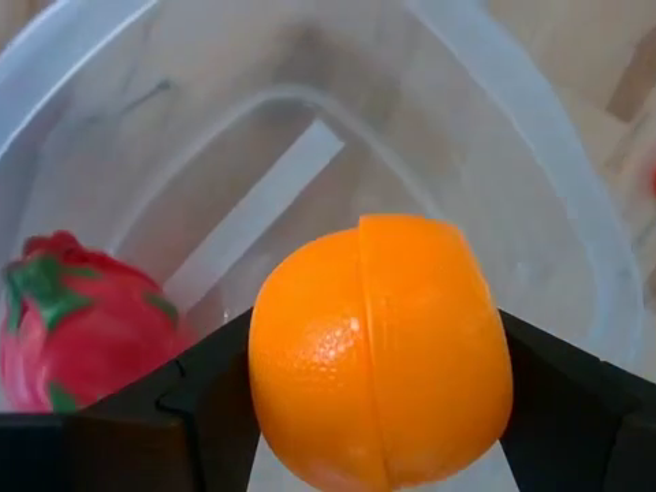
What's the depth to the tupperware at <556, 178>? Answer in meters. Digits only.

0.154

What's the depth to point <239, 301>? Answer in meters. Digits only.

0.159

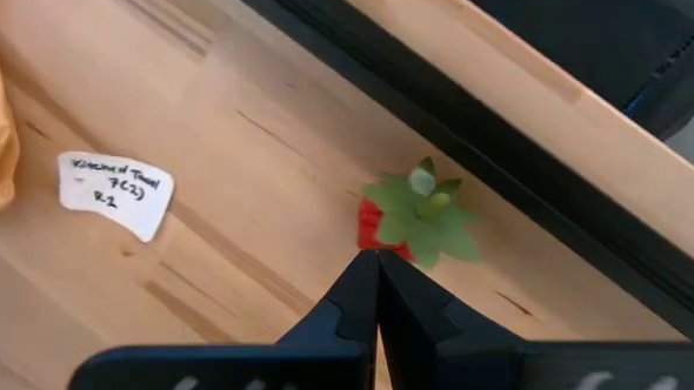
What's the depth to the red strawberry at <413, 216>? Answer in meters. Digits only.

0.148

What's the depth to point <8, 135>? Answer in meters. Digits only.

0.170

